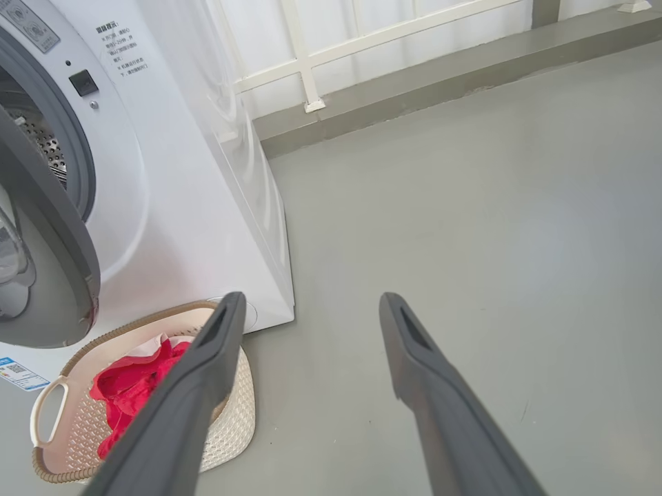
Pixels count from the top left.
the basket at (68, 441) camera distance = 43 cm
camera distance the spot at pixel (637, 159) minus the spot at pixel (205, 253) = 25 cm
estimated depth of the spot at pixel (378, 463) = 42 cm
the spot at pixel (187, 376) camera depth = 7 cm
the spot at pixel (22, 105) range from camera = 36 cm
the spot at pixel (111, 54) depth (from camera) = 32 cm
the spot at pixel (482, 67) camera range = 117 cm
